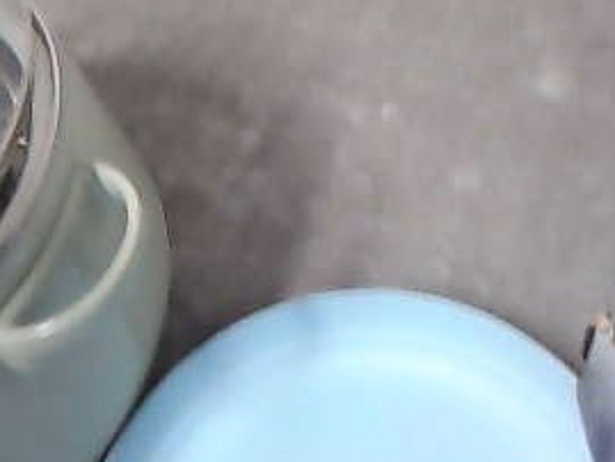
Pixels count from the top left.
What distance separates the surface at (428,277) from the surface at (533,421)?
Looks like 7.8 cm.

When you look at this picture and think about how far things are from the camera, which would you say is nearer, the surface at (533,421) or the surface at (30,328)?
The surface at (30,328), I think.

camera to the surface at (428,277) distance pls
43.9 cm from the camera.

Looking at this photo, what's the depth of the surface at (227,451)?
I'd estimate 41.2 cm.

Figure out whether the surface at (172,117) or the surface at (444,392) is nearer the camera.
The surface at (444,392), by the look of it.

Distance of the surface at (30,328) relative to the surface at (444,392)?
About 16.3 cm, straight-line.

